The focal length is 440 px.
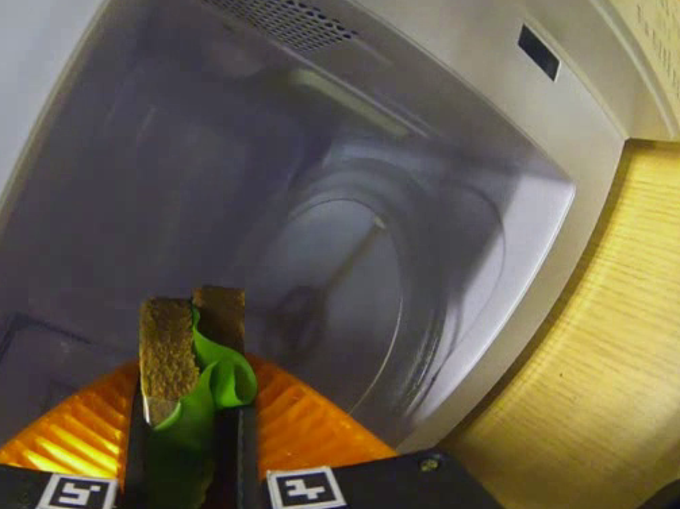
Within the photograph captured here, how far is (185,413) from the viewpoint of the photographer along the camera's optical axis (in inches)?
3.95

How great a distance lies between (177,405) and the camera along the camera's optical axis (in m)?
0.101

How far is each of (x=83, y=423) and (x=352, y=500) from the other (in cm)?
6.6

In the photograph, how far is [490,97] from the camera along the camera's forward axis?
13.1cm

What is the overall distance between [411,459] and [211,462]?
0.048m

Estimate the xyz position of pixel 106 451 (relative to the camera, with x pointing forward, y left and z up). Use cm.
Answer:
(8.1, 4.6, -5.4)

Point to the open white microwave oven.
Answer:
(261, 88)

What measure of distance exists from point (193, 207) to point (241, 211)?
44 mm

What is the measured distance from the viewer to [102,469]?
7.5 centimetres

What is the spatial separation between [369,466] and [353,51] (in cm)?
14.1

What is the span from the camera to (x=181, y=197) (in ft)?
1.214

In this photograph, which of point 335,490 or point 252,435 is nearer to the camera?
point 335,490

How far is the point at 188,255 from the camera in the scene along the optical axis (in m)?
0.393

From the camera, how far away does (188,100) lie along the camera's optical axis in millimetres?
331

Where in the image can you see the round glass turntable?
(357, 277)

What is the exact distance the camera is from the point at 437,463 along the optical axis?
81mm

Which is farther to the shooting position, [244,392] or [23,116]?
[244,392]

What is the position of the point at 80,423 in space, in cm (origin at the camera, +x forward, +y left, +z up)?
(8.8, 5.7, -5.1)

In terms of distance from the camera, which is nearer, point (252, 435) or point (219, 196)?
point (252, 435)
